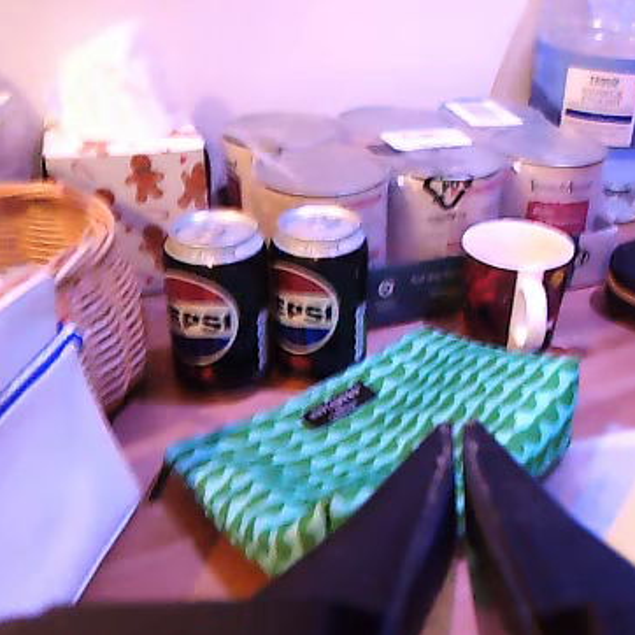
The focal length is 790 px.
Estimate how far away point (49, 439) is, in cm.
36.8
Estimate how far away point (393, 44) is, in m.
0.759
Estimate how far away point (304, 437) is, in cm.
47.3
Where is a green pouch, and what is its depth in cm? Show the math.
Position in the image: (385, 432)
Edges: (202, 506), (577, 366)
Size in the image = √((577 - 202)² + (506 - 366)²) = 400 px
Physical size ≈ 22.6 cm
Distance from the camera = focal length · physical size / size in the image = 790 · 22.6 / 400 = 44.6 cm
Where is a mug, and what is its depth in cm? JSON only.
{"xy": [516, 281], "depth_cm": 55.4}
